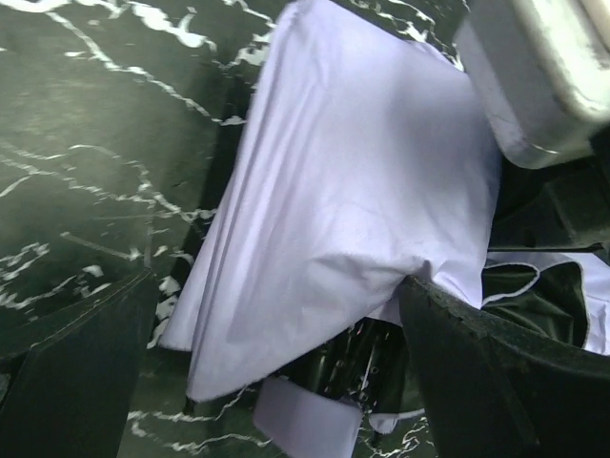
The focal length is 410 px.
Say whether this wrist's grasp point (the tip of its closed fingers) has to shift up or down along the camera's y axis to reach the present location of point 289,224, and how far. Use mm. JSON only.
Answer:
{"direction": "up", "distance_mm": 20}

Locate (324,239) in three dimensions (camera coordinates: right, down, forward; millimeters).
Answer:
(6, 3, 130)

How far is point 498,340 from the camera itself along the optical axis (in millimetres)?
87

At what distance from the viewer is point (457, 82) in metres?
0.151

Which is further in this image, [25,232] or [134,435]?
[134,435]

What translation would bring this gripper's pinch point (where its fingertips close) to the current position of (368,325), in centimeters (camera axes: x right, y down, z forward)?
(3.4, 1.7, 0.5)

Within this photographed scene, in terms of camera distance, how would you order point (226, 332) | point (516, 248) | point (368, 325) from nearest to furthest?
point (226, 332) < point (368, 325) < point (516, 248)

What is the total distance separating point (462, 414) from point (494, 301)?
12.7cm

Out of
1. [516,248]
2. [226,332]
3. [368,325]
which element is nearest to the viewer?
[226,332]

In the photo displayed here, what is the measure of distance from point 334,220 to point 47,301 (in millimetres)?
110

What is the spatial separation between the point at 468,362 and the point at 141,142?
13.9 cm

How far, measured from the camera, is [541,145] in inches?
3.41

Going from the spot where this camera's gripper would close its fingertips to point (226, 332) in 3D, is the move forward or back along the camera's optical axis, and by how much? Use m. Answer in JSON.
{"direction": "back", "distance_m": 0.018}

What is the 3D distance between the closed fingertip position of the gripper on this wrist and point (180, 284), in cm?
4.9

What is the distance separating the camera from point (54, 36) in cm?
14.4

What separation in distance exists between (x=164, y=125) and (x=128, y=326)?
0.085m

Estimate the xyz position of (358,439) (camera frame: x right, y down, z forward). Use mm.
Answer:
(30, 119, 233)

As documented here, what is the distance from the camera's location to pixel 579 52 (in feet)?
0.242

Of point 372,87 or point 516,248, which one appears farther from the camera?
point 516,248

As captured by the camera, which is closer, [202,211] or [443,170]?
[443,170]

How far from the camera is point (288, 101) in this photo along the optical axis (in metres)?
0.137

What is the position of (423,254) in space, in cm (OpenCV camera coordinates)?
(3.8, 0.8, 13.6)

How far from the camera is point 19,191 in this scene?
0.460ft

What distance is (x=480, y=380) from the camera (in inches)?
3.60

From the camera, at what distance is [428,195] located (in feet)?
0.466

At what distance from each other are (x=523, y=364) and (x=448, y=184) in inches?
3.14

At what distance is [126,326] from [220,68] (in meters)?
0.117
